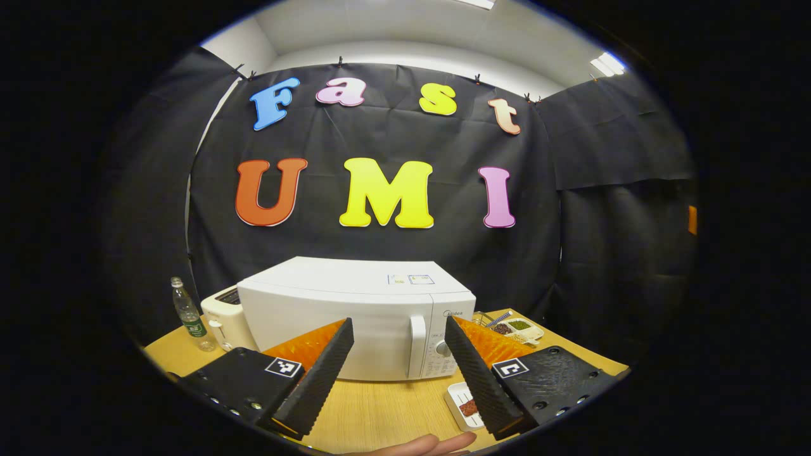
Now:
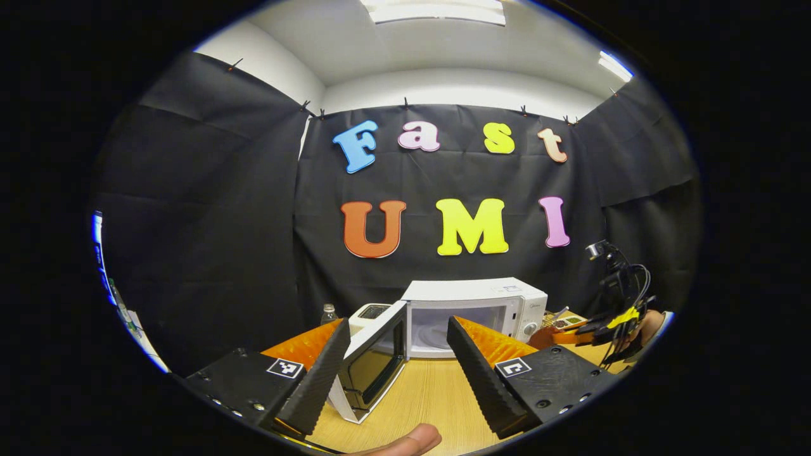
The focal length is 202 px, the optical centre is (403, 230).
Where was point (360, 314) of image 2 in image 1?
[219, 297]
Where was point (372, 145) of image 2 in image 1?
[287, 101]
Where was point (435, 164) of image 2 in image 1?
[353, 120]
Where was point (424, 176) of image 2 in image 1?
[336, 132]
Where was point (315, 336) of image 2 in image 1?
on the gripper
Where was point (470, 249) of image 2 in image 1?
[382, 221]
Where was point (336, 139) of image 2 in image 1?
[253, 97]
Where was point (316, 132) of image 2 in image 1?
[239, 92]
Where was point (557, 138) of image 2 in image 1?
[512, 110]
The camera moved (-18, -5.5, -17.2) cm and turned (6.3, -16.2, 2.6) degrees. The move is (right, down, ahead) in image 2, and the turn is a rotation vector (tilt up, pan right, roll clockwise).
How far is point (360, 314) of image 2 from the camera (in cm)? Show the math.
Same point in image 1: (219, 297)
Lens distortion: too large to triangulate
Estimated depth ~ 54.9 cm
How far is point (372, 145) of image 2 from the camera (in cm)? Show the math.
Same point in image 1: (287, 101)
Lens distortion: too large to triangulate
Estimated depth ~ 98.9 cm
